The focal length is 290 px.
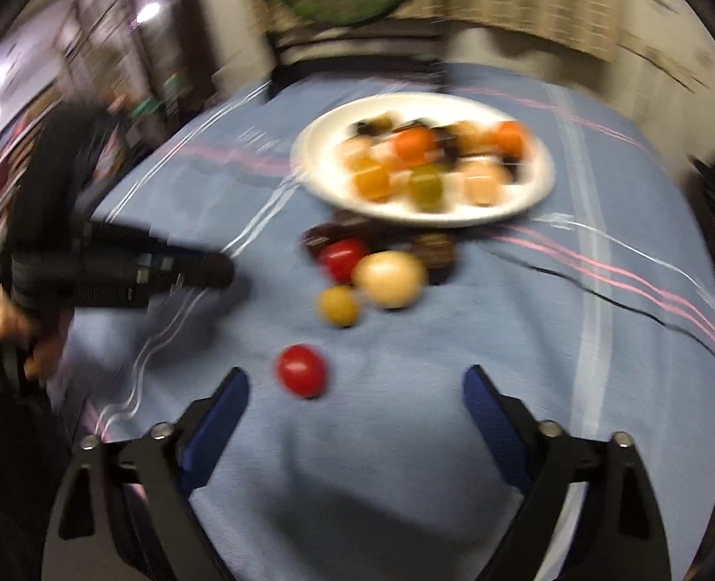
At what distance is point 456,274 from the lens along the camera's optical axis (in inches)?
7.97

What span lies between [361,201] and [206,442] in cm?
21.5

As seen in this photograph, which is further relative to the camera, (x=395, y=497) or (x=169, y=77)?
(x=169, y=77)

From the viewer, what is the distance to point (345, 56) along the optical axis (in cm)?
43.1

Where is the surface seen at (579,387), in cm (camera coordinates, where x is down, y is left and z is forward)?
(6.3, -14.5, 14.1)

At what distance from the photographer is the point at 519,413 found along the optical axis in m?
0.072

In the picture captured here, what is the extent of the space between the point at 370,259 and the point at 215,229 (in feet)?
0.590

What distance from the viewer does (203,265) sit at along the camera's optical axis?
170 millimetres

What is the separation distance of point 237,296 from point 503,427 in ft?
0.674

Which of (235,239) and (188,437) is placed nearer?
(188,437)

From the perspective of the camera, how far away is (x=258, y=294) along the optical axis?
21.9 cm

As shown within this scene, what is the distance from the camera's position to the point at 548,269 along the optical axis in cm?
19.2

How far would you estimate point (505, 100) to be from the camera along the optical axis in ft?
1.169

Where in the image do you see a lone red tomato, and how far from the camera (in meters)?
[302,370], 0.158 meters

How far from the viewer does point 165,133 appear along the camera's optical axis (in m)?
1.454

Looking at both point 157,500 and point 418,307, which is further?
point 418,307

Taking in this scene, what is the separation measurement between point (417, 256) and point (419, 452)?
125 mm

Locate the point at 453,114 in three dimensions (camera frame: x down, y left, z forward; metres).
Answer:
(-0.227, -0.124, 0.312)
